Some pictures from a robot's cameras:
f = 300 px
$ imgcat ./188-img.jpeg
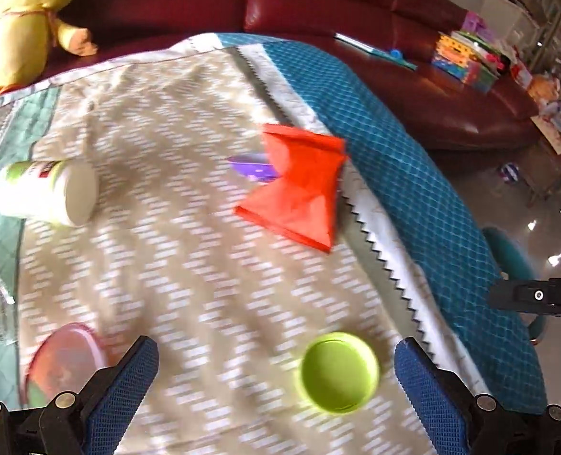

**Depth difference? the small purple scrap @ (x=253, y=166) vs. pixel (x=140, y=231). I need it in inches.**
1.4 inches

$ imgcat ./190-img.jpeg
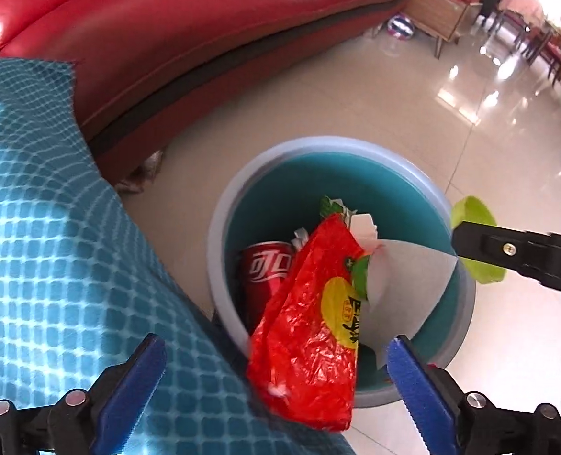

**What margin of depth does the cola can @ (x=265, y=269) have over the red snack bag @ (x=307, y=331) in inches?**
3.5 inches

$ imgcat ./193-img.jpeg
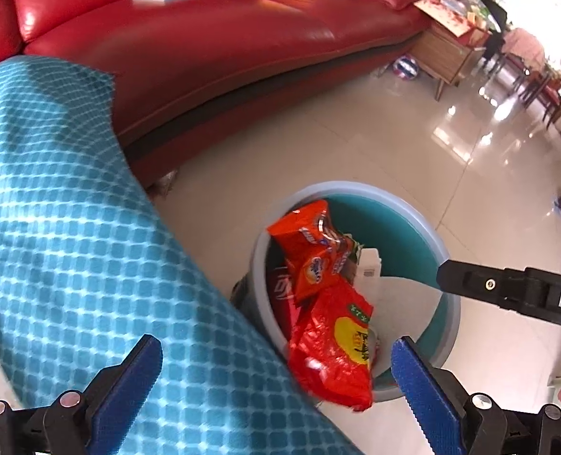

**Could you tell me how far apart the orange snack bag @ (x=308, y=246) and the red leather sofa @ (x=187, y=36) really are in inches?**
19.9 inches

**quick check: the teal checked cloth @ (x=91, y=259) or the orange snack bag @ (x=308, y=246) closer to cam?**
The teal checked cloth

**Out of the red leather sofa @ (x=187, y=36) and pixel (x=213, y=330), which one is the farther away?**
The red leather sofa @ (x=187, y=36)

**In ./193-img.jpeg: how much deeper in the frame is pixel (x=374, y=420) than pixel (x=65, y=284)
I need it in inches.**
16.9 inches

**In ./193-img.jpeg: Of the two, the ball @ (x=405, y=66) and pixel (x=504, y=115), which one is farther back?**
Pixel (x=504, y=115)

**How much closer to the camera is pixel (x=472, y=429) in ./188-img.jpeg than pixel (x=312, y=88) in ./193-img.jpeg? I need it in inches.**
32.6 inches

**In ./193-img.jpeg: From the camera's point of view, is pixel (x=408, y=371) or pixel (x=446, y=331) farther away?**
Pixel (x=446, y=331)

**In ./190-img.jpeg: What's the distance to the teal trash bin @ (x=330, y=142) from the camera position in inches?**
10.3 inches

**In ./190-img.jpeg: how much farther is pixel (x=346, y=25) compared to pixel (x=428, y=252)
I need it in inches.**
23.2 inches

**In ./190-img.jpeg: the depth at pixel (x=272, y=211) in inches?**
11.5 inches

